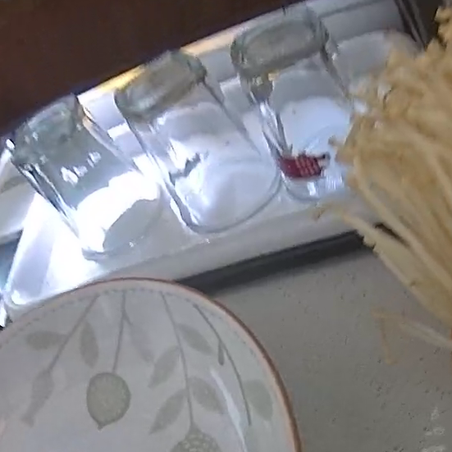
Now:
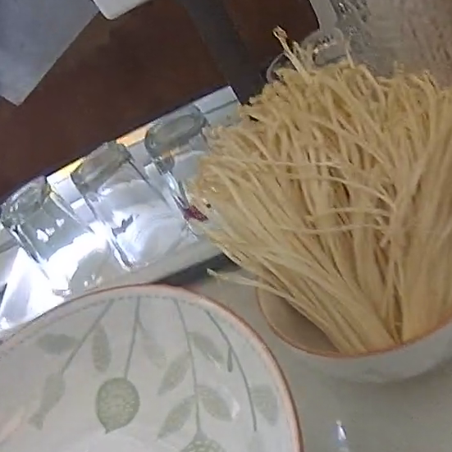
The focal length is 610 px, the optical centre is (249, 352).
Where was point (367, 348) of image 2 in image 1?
out of view
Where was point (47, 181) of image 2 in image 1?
[79, 102]
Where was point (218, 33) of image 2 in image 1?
out of view
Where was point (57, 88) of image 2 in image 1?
out of view
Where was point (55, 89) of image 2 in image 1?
out of view
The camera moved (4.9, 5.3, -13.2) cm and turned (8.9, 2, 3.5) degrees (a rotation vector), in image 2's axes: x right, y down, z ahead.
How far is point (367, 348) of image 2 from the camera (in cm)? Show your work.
Match in image 1: out of view, so can't triangulate
Depth ≈ 28.1 cm
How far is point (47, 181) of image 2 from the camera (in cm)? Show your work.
Match in image 1: (79, 102)
Lens distortion: too large to triangulate
Depth ≈ 46.1 cm
